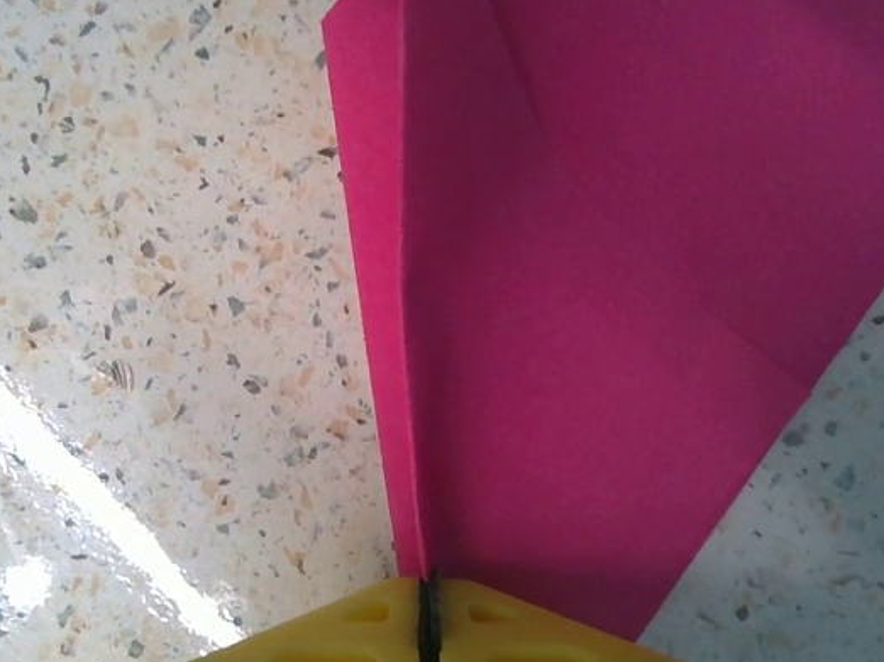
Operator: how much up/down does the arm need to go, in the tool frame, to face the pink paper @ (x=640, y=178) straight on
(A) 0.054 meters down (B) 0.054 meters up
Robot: (B) 0.054 meters up
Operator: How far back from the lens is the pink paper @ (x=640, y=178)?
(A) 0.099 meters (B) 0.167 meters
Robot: (A) 0.099 meters
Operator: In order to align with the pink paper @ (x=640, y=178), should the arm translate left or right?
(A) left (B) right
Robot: (B) right
